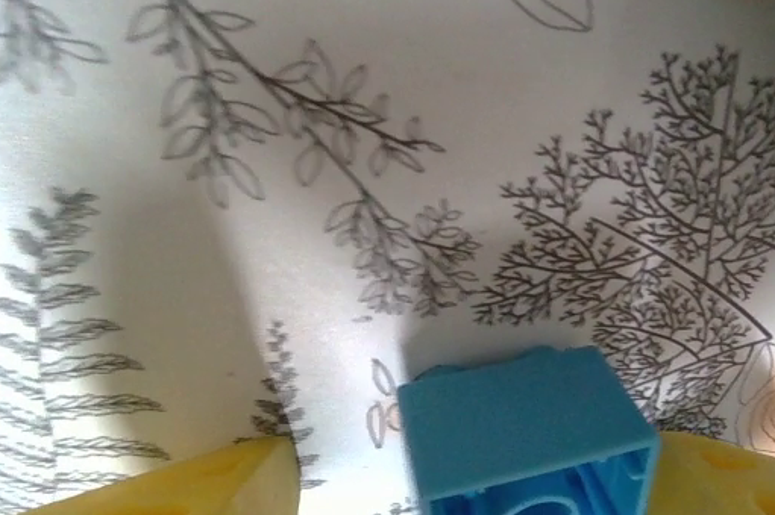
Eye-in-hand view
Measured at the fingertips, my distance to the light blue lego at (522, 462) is 23 mm.
